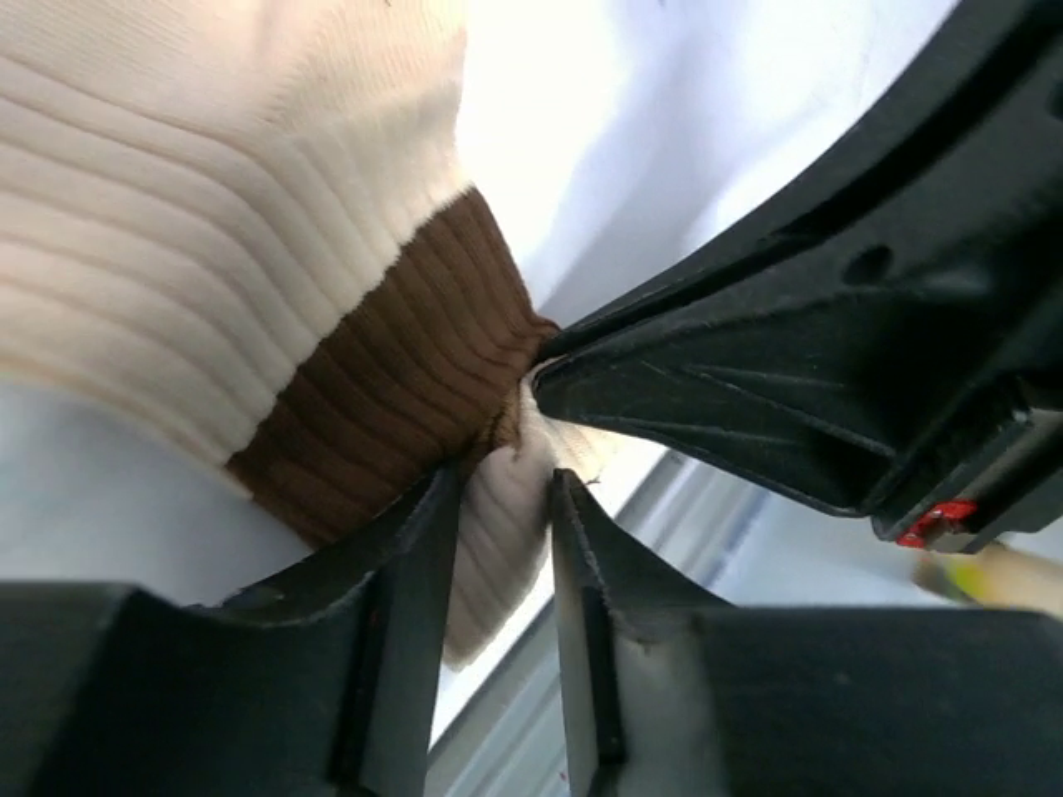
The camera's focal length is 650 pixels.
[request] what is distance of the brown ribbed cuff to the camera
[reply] 137 mm
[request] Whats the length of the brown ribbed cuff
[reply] 75 mm
